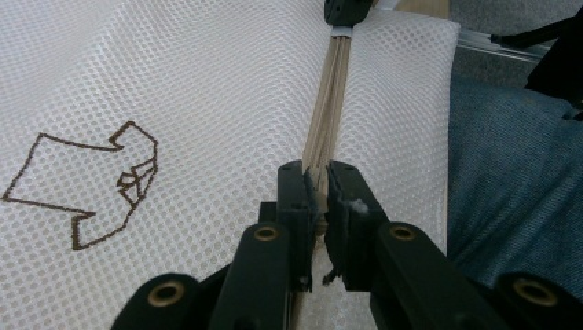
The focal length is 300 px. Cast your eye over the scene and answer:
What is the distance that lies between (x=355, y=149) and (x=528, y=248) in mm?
137

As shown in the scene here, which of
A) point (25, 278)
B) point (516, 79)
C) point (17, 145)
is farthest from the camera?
point (516, 79)

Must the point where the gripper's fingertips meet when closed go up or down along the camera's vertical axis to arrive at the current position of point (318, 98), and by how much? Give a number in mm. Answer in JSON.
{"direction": "up", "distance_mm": 44}

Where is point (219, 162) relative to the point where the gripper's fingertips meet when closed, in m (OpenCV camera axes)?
(-0.046, -0.009, 0.036)

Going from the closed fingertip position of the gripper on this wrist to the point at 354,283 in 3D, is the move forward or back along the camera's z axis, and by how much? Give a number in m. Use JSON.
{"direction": "back", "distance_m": 0.039}

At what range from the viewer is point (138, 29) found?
182 millimetres

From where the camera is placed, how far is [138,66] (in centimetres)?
17.1

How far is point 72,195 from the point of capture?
0.452 feet

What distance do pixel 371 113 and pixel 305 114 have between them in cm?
3.4

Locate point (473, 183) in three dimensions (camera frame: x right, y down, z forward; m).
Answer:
(0.125, 0.013, 0.204)

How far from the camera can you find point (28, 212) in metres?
0.13

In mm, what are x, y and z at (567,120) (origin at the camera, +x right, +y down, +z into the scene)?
(200, -33, 215)

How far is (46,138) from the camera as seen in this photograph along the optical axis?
0.15 metres

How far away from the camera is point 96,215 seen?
5.33 inches

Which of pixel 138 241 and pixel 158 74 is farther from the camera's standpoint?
pixel 158 74

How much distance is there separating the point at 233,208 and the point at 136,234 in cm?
4.6

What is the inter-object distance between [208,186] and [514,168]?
196mm

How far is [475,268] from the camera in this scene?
19.4 centimetres

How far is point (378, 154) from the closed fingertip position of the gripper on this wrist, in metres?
0.05

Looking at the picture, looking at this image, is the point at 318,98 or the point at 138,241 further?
the point at 318,98

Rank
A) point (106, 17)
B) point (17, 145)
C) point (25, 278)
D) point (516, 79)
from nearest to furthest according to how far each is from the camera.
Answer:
point (25, 278) → point (17, 145) → point (106, 17) → point (516, 79)

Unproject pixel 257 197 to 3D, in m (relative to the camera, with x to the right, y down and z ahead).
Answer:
(-0.015, 0.014, 0.130)

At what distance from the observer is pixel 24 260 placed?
0.405ft

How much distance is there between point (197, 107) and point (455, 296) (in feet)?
0.49

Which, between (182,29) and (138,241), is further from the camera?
(182,29)

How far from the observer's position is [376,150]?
14.6 centimetres

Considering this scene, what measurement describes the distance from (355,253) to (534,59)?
53.94 inches
